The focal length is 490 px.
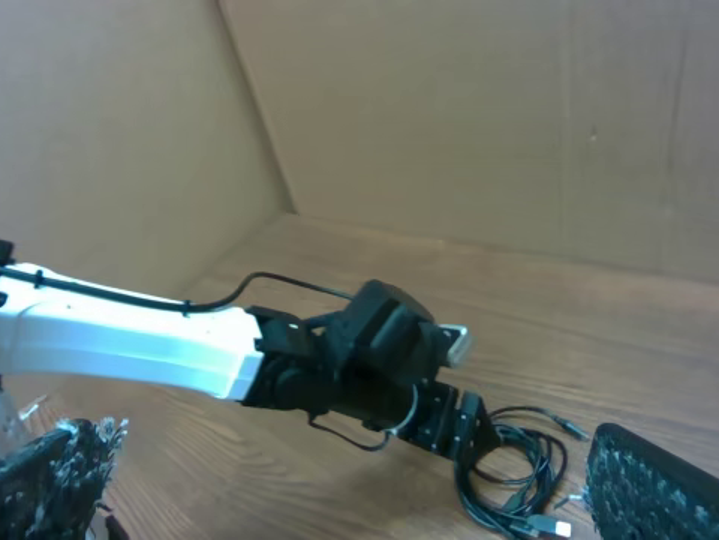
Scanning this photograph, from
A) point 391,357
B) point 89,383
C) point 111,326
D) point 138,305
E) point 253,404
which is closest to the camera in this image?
point 111,326

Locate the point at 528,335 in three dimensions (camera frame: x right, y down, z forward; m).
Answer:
(0.251, 0.097, 0.728)

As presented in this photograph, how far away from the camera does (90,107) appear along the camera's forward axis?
3.000 feet

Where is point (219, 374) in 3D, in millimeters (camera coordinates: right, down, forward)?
(-108, 80, 371)

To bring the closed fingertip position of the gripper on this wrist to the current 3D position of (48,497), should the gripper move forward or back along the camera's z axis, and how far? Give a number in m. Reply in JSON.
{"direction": "back", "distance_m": 0.020}

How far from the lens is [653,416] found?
1.885 feet

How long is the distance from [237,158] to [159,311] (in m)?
0.893

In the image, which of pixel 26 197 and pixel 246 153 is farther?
pixel 246 153

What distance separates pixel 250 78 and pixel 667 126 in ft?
2.711

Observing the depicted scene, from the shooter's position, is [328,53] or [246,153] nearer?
[328,53]

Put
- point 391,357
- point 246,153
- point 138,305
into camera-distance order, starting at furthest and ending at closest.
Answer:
point 246,153 → point 391,357 → point 138,305

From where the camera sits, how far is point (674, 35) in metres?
0.570

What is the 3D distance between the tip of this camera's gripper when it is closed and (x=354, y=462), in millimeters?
582

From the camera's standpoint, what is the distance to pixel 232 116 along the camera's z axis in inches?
45.56

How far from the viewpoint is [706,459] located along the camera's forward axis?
521 mm

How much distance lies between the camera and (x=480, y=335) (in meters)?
0.754

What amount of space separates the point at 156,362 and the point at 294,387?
0.109m

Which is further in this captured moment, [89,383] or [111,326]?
[89,383]

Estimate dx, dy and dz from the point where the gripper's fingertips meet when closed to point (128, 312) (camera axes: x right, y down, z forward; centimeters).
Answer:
(-16.4, -0.4, 25.0)

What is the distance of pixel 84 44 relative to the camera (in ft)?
2.904

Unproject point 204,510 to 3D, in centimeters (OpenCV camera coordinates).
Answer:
(-20.5, 31.8, 63.8)

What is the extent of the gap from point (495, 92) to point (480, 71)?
0.129 feet

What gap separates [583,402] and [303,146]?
0.779 metres

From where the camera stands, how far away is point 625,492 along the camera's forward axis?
83 mm

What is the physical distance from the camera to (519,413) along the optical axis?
626 mm

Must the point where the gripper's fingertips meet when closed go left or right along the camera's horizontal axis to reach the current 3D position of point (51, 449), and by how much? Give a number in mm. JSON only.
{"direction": "left", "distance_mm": 48}

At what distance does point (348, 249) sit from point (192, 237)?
37.3 centimetres
